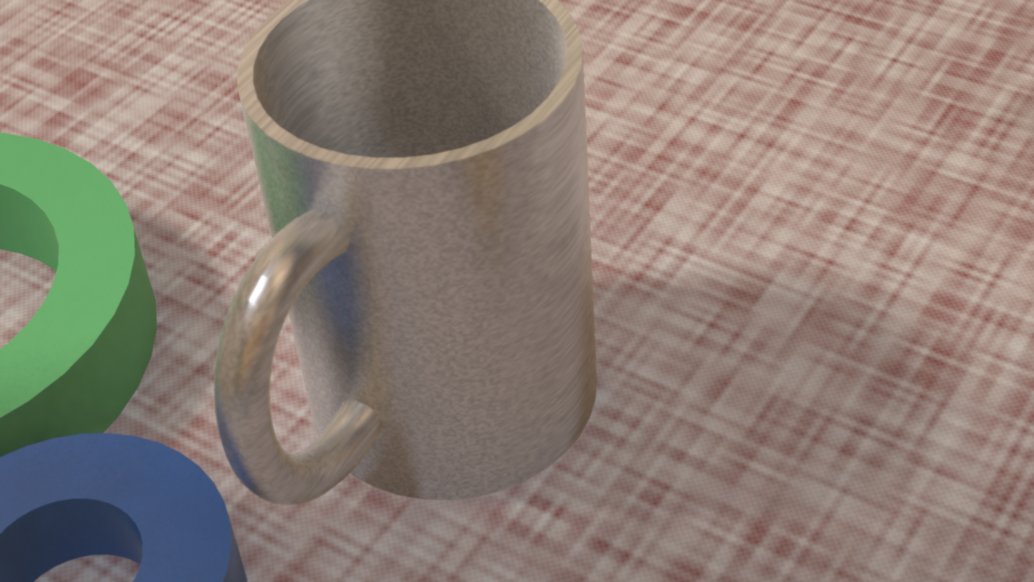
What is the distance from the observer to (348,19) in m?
0.337

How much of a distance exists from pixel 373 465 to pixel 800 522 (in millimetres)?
91

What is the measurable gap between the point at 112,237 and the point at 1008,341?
0.208 metres

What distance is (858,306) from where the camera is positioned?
38.7 centimetres

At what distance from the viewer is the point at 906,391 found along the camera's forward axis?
0.367 metres

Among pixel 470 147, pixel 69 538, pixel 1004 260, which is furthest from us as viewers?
pixel 1004 260

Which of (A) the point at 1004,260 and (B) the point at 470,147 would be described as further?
(A) the point at 1004,260

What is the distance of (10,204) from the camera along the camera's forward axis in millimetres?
405

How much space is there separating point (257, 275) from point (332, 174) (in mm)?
22

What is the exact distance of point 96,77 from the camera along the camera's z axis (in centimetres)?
47.1

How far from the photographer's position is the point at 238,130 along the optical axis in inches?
17.70

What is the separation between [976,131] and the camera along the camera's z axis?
43.0cm

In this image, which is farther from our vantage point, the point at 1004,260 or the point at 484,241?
the point at 1004,260

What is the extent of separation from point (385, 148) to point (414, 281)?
0.064m

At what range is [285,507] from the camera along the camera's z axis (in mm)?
354

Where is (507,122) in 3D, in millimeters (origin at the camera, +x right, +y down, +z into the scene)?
(-2, -36, 354)

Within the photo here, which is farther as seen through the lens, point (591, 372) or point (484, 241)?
point (591, 372)

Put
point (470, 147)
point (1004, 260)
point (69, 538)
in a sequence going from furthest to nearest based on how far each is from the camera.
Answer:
1. point (1004, 260)
2. point (69, 538)
3. point (470, 147)

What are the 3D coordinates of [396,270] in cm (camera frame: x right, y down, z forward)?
(-2.2, -0.4, 30.6)

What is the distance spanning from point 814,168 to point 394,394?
14.7cm

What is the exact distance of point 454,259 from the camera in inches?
12.00

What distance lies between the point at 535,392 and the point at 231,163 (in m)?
0.140

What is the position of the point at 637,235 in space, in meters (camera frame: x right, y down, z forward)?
(0.030, -0.014, 0.409)
